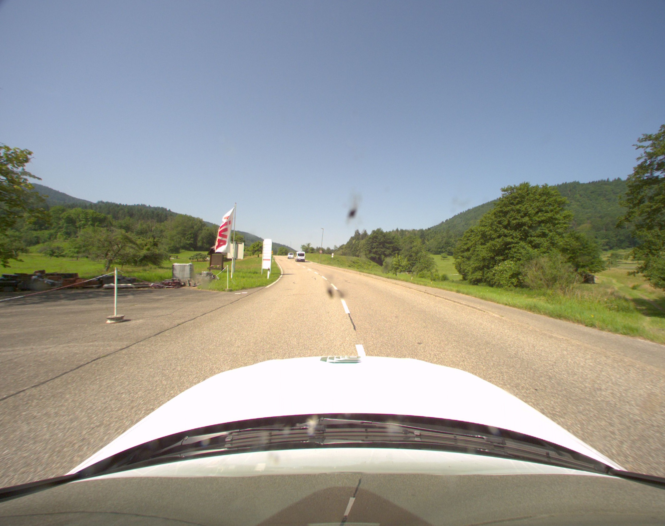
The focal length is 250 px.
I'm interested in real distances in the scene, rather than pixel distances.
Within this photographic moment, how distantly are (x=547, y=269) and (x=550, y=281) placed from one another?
1.64 meters

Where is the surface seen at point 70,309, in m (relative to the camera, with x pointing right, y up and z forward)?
(-8.35, -1.47, 7.80)

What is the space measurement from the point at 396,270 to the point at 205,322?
4468 cm

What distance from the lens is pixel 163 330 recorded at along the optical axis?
18.5 ft

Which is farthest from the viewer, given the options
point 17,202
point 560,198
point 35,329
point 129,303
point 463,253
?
point 463,253

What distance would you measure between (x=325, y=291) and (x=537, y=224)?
4783cm

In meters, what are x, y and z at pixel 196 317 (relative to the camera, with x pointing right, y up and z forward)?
(-4.00, -1.56, 7.09)

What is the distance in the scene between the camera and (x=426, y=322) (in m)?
6.23

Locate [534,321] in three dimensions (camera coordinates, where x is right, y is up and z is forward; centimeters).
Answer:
(492, -147, 622)

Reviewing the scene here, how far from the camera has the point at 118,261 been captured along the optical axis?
43106mm

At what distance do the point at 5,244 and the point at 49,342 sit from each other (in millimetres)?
13168

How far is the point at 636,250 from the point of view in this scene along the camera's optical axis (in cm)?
2308

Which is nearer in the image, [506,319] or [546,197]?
[506,319]

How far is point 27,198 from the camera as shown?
11744 mm

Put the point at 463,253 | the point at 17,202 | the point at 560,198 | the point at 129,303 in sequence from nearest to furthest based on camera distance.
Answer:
the point at 129,303, the point at 17,202, the point at 560,198, the point at 463,253

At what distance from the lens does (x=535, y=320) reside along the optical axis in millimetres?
6317

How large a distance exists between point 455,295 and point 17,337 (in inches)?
495

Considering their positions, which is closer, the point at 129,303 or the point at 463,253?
the point at 129,303

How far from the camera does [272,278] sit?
61.9 ft

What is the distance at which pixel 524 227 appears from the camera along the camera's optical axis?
142ft

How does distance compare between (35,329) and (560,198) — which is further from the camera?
(560,198)

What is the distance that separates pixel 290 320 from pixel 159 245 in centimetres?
7236

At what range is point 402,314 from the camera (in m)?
7.13
